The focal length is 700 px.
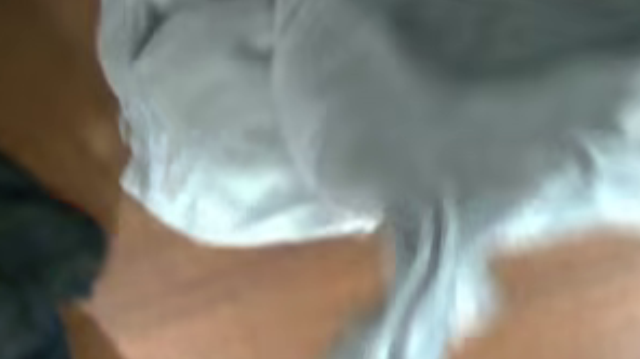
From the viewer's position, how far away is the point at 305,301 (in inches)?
14.00

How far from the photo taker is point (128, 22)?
311 mm

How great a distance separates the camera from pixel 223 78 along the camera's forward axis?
1.028 ft

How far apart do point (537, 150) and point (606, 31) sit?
66 millimetres

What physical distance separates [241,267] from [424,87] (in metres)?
0.127

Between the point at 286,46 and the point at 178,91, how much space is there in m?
0.051

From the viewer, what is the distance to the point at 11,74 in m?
0.336

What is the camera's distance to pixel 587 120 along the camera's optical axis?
30.4 centimetres

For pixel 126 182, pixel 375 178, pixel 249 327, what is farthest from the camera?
pixel 249 327

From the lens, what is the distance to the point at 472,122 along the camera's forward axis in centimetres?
30.5

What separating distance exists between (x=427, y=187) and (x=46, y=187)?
0.180m

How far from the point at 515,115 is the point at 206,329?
7.29 inches

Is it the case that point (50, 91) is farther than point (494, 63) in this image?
Yes

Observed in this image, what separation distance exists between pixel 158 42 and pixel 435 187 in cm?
13.5

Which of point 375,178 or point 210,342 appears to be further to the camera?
point 210,342

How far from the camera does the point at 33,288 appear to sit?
1.034 feet

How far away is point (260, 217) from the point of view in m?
0.333

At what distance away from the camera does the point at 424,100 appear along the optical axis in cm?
30.6

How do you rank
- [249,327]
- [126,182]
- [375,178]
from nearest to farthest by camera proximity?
[375,178] < [126,182] < [249,327]

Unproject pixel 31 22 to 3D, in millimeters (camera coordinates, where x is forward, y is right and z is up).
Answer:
(330, -128, 71)

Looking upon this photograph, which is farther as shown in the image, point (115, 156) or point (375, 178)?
point (115, 156)

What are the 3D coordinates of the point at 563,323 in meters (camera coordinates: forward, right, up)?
(0.354, 0.127, -0.075)

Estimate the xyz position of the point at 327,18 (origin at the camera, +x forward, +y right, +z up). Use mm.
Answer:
(310, 4, 71)
